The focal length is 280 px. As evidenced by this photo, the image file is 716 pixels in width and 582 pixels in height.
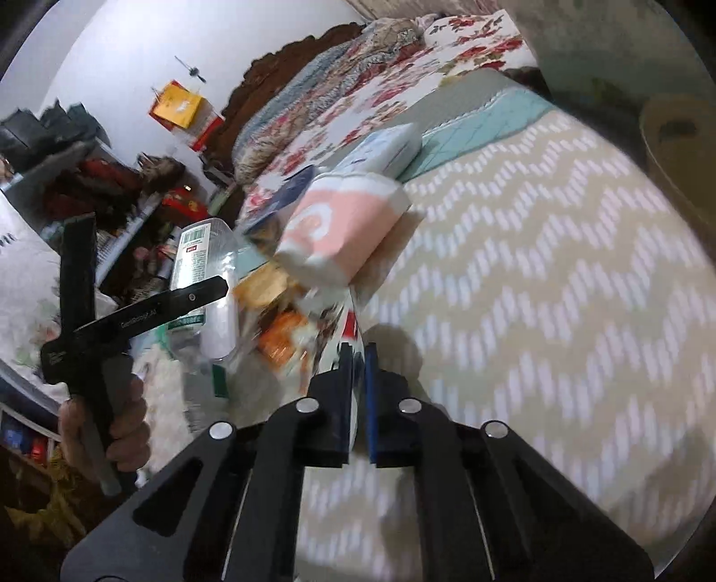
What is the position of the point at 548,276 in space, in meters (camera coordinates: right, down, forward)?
(0.091, -0.005, 0.107)

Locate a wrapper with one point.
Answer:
(354, 327)

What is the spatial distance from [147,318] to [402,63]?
134.9 cm

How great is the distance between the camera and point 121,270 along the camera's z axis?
1236 mm

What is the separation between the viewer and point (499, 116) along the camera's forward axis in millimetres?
200

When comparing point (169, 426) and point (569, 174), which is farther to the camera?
point (169, 426)

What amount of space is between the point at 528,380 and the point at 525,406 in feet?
0.035

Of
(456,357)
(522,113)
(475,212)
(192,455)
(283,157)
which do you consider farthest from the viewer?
(283,157)

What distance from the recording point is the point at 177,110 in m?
1.553

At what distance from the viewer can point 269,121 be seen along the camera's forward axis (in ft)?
5.059

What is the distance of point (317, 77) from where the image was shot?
147.5cm

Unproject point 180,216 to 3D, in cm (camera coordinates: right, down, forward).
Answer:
(-138.3, -55.2, 179.0)

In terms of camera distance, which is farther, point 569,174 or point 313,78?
point 313,78

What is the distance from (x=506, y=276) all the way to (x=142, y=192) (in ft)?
7.724

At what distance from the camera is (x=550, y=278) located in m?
0.106

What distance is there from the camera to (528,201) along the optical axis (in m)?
0.136

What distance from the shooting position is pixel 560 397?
78 millimetres

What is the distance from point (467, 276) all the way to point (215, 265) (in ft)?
0.691
